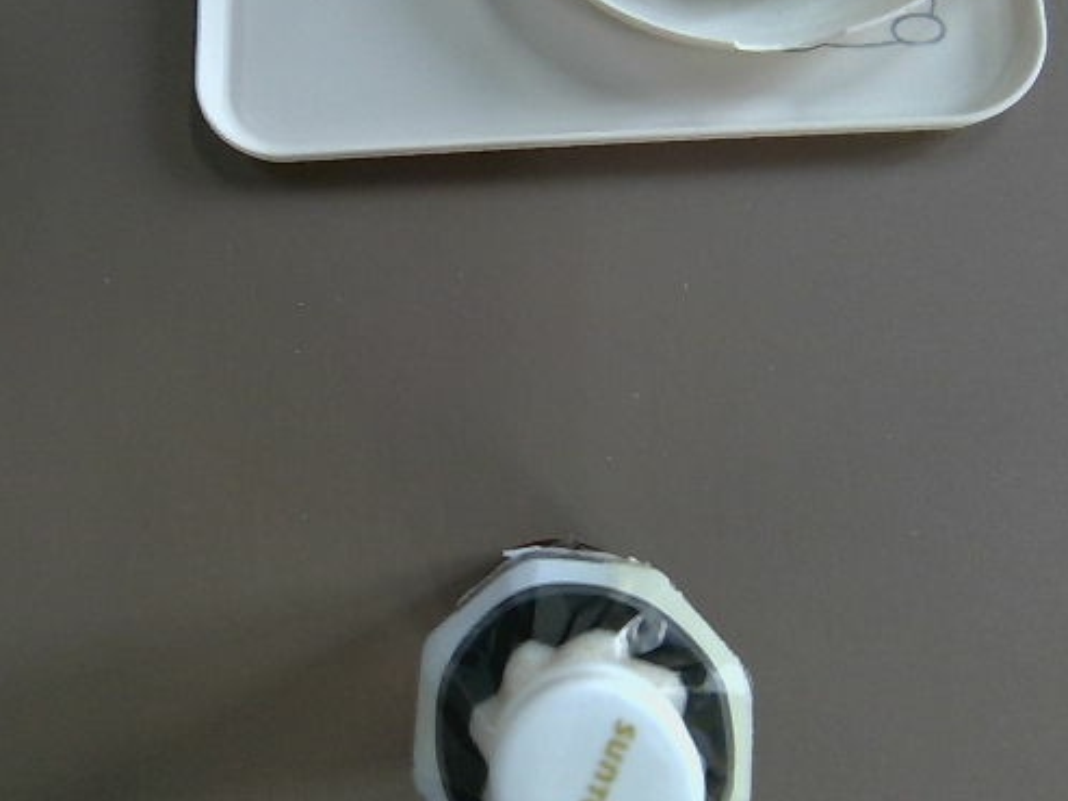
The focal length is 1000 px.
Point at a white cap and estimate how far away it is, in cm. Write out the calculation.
Pixel: (594, 784)
Opposite edges: (487, 775), (693, 741)
Size in pixels = √((693 − 487)² + (775 − 741)²) = 209 px
Actual size ≈ 2.9 cm
Distance = focal length × actual size ÷ size in pixels = 1000 × 2.9 ÷ 209 = 13.9 cm
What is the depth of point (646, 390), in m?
0.356
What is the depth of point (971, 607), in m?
0.332
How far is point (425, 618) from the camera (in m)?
0.352
